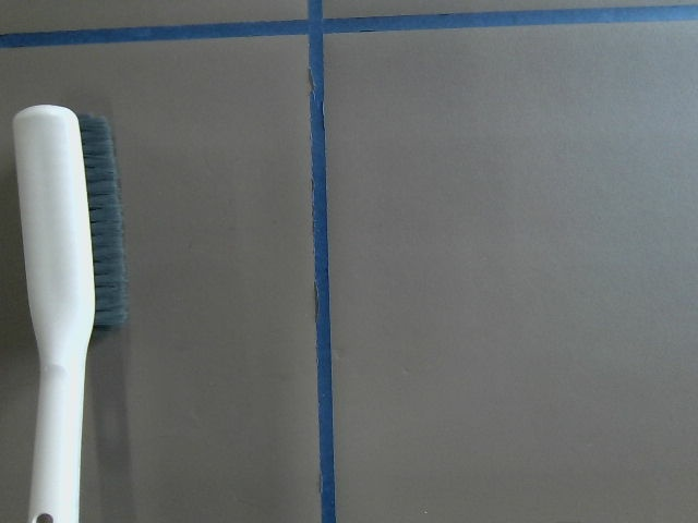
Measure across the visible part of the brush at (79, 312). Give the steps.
Physical size ≈ 6.3 cm
Edges: (30, 314), (125, 311)
Apparent size = sqrt((125 - 30)^2 + (314 - 311)^2) = 95 px
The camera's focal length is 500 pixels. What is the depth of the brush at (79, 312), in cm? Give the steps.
Distance from the camera = focal length * physical size / apparent size = 500 * 6.3 / 95 = 33.2 cm
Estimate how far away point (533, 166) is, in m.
0.35
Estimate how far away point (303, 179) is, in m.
0.35
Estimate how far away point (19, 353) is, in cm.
36.2
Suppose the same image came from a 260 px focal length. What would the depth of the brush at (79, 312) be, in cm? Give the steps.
Distance from the camera = focal length * physical size / apparent size = 260 * 6.3 / 95 = 17.2 cm
